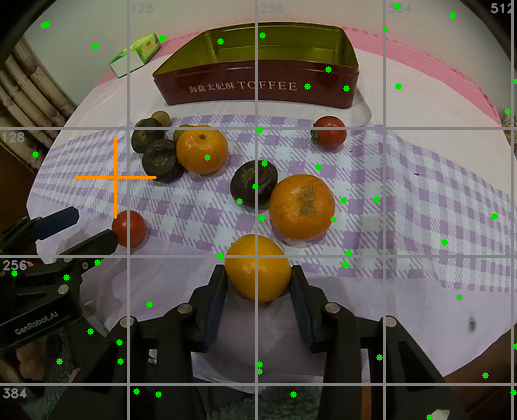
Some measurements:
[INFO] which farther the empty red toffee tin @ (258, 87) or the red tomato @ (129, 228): the empty red toffee tin
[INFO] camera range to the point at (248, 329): 11.5 centimetres
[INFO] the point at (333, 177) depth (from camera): 14.6 centimetres
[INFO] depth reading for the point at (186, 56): 21.4 centimetres
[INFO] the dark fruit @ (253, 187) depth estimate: 12.9 centimetres
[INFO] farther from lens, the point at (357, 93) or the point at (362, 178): the point at (357, 93)
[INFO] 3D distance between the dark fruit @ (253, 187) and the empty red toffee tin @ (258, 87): 12.3 centimetres
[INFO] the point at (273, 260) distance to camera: 10.4 centimetres
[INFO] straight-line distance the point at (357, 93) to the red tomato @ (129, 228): 27.0 centimetres
